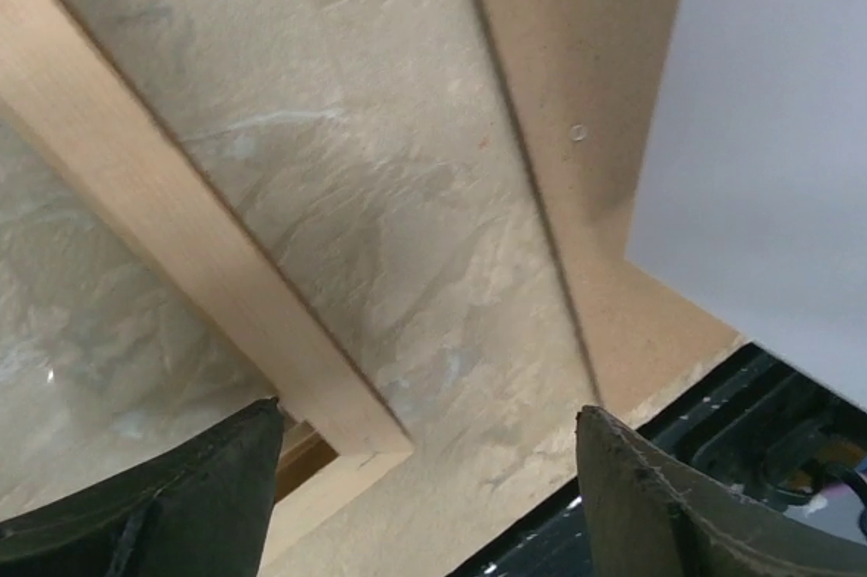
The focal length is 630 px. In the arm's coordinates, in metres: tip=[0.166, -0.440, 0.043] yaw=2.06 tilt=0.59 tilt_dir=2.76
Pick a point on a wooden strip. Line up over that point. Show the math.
Wooden strip: pixel (25, 52)
Spot straight below the gripper: (386, 362)
Offset right in the picture ≈ -0.062 m
Offset up in the picture ≈ 0.079 m
Picture right, in the arm's axes = (cos(yaw), sin(yaw)) = (cos(2.06), sin(2.06)) = (-0.470, 0.883)
Picture up, in the arm's axes = (-sin(yaw), cos(yaw)) = (-0.883, -0.470)
Move = offset right * picture right + offset up * picture up = -0.062 * (-0.470, 0.883) + 0.079 * (-0.883, -0.470) = (-0.041, -0.092) m
Target = tip + move = (0.166, -0.440) + (-0.041, -0.092) = (0.125, -0.532) m
Distance to move = sqrt((-0.041)^2 + (-0.092)^2) = 0.101 m
Already lined up (within 0.02 m)? 0.101 >= 0.02, so no
